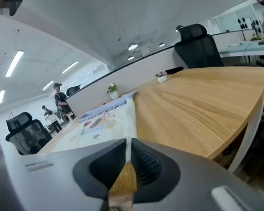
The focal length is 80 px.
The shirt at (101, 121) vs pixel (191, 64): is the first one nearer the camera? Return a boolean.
true

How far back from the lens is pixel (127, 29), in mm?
It's about 3598 millimetres away.

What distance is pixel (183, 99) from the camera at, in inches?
Estimated at 9.6 inches.

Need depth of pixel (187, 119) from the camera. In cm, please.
It's about 16.8 centimetres away.

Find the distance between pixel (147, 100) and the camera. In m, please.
That's 0.385 metres.

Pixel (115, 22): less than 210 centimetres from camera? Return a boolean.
false

